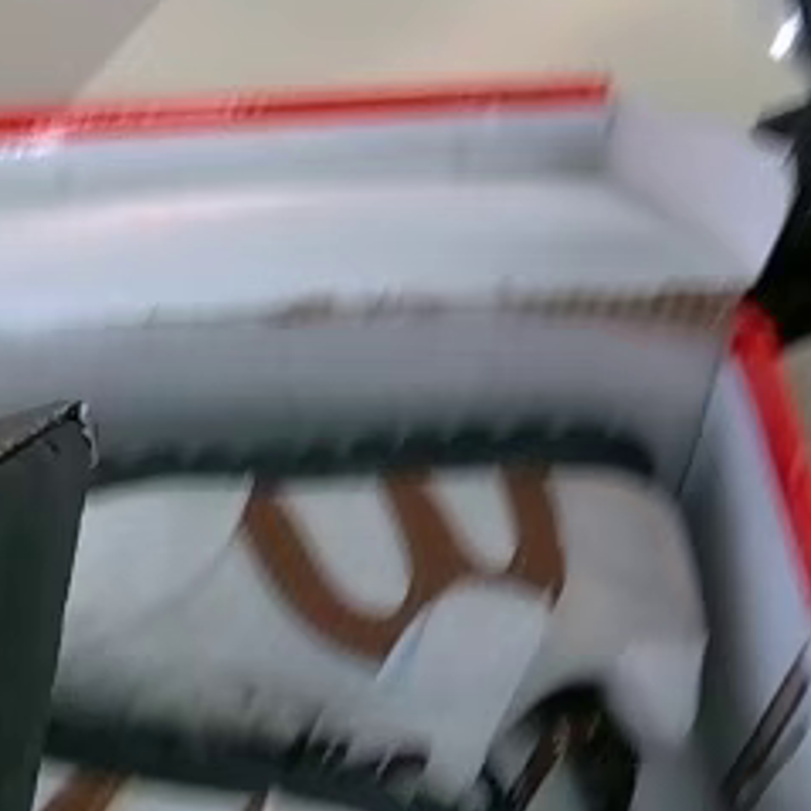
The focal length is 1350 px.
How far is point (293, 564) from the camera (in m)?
0.236
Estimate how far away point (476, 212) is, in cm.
26.1
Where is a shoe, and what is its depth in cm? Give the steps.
Position in the image: (398, 612)
Opposite edges: (373, 475), (385, 753)
Apparent size = √((385 − 373)² + (753 − 475)²) = 278 px
Real size ≈ 4.9 cm
Distance from the camera = focal length × real size ÷ apparent size = 1350 × 4.9 ÷ 278 = 23.8 cm
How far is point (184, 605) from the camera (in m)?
0.235
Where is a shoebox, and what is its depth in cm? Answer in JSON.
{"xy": [405, 273], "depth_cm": 24.8}
